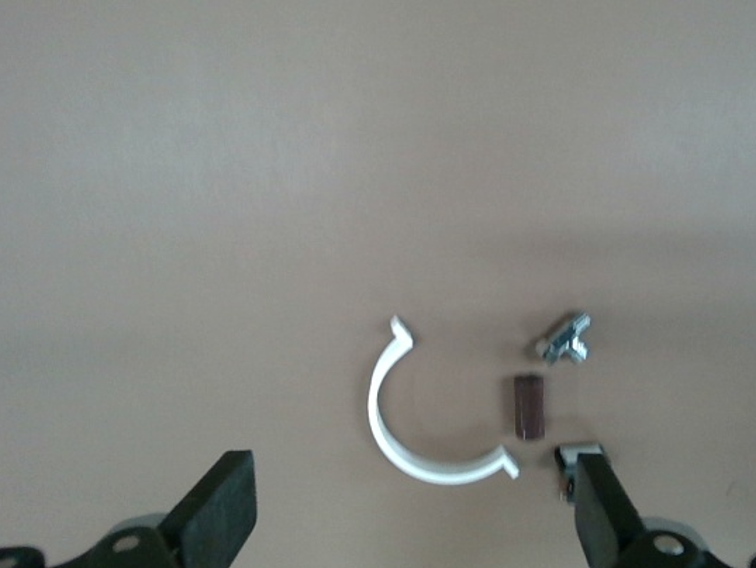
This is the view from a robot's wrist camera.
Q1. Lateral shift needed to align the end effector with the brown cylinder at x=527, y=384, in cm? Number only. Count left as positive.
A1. -8.5

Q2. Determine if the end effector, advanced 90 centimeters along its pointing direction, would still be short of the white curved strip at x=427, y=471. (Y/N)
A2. N

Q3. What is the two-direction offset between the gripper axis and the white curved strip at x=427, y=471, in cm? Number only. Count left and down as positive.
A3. 1.2, 16.5

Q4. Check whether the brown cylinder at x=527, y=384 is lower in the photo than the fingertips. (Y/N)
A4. N

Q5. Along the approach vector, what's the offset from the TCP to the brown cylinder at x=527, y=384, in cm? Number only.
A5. 36.2

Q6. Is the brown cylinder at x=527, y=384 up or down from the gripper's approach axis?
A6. down

